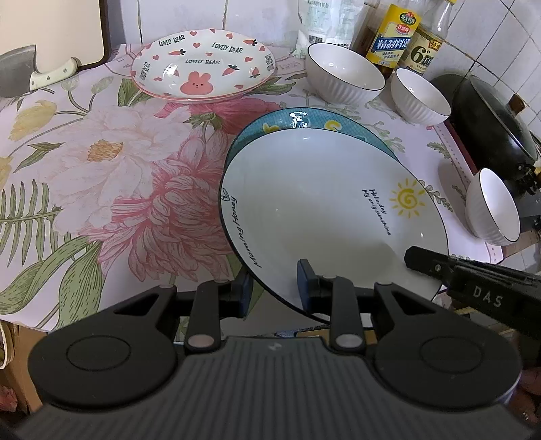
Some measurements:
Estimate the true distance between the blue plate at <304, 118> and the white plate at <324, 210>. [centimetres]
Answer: Roughly 11.2 cm.
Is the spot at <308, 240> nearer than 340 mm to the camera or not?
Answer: yes
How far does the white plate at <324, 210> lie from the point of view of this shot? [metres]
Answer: About 0.217 m from the camera.
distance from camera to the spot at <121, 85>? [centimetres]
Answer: It's 28.6 cm away.
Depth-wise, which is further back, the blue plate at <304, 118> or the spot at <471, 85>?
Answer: The spot at <471, 85> is further away.
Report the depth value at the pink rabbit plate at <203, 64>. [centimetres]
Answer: It's about 32.3 cm away.
